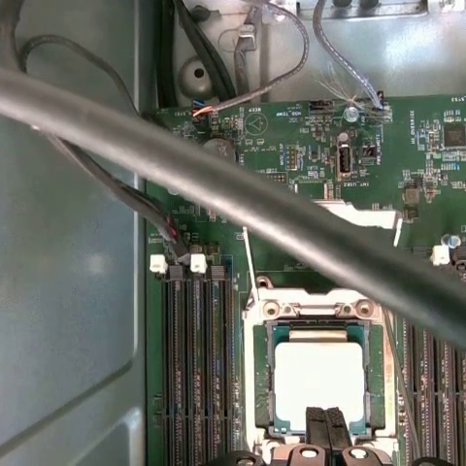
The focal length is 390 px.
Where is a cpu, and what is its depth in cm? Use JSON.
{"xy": [317, 380], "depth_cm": 18.6}
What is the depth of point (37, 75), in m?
0.13
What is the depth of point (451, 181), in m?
0.19
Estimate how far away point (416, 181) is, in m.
0.20
